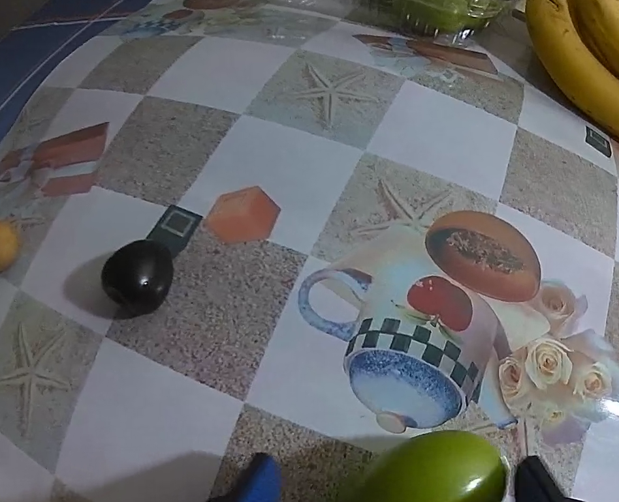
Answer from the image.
Operator: What's the distance to the surface at 375,36 from the camera position?
A. 4.6 in B. 9.5 in
Robot: B
Operator: From the camera, how far is the surface at 365,349?
A. 5.5 in B. 3.5 in
Robot: A
Operator: Can you tell if the surface at 372,419 is more than 7 in away from the camera?
A. Yes B. No
Robot: B
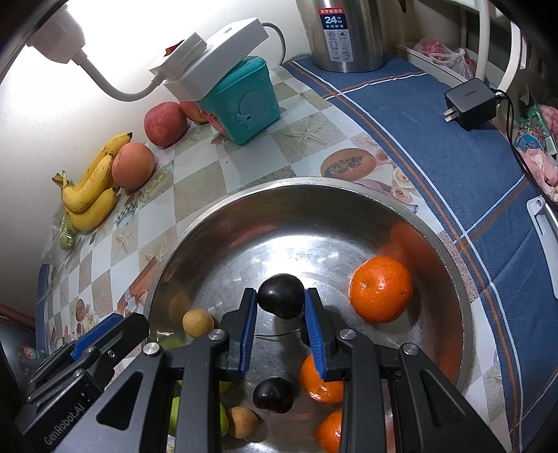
Operator: What's the distance to the surface at 177,340 from the camera position?
A. 6.0 in B. 3.3 in
Robot: A
Operator: From the camera, how far is the surface at 240,406?
A. 4.7 in B. 9.8 in
Robot: A
Operator: Can you tell if the surface at 371,362 is more than 4 in away from the camera?
A. No B. Yes
Robot: A
